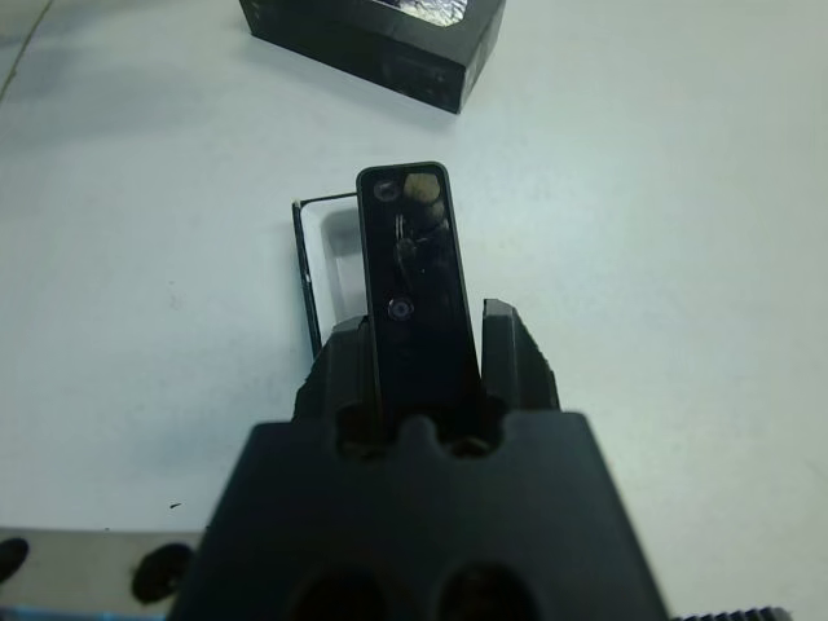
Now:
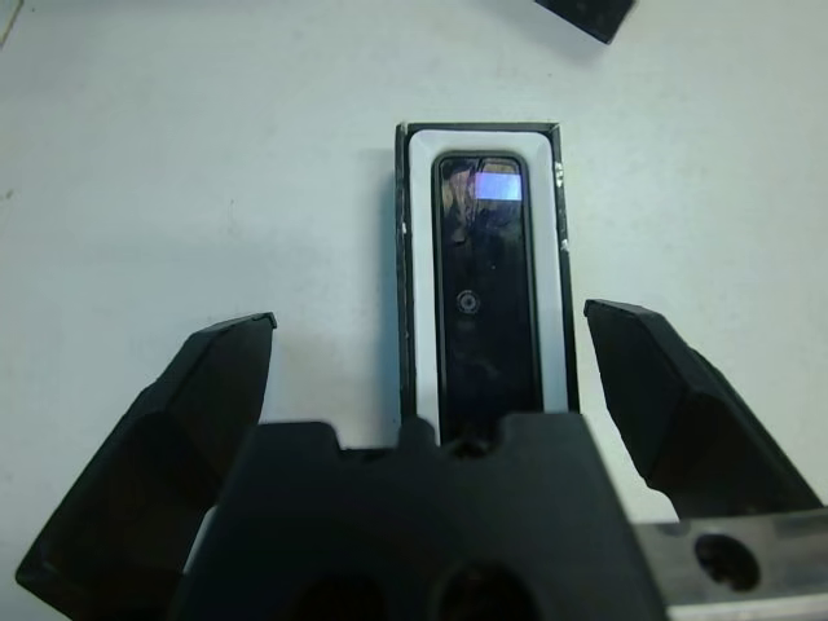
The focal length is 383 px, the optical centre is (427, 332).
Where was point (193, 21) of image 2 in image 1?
[122, 145]
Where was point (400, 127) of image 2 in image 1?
[294, 204]
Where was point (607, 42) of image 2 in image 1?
[456, 112]
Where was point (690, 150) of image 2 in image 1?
[535, 182]
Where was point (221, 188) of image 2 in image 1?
[159, 272]
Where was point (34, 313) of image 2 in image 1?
[9, 402]
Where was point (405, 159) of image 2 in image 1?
[301, 227]
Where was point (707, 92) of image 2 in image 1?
[542, 135]
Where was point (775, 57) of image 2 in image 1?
[595, 95]
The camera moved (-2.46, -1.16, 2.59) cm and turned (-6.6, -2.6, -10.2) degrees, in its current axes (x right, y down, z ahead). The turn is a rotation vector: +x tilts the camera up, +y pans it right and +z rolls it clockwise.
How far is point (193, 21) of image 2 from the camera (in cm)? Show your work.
Same point in image 1: (122, 145)
Lens distortion: small
Corrected for the turn = (122, 145) rotated by (6.6, 2.6, 10.2) degrees = (171, 41)
Parallax in x = 171 - 193 = -22 px
Pixels from centre = 171 - 427 = -256 px
Depth = (focal length * move right - pixels from centre * move ahead) / parallax = (383 * (-2.46) - (-256) * 2.59) / (-22) = (-942.18 - (-663.04)) / (-22) = -279.14 / (-22) = 12.7 cm
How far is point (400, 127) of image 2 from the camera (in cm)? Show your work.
Same point in image 1: (294, 204)
Lens distortion: small
Corrected for the turn = (294, 204) rotated by (6.6, 2.6, 10.2) degrees = (336, 134)
Parallax in x = 336 - 400 = -64 px
Pixels from centre = 336 - 427 = -91 px
Depth = (focal length * move right - pixels from centre * move ahead) / parallax = (383 * (-2.46) - (-91) * 2.59) / (-64) = (-942.18 - (-235.69)) / (-64) = -706.49 / (-64) = 11.0 cm
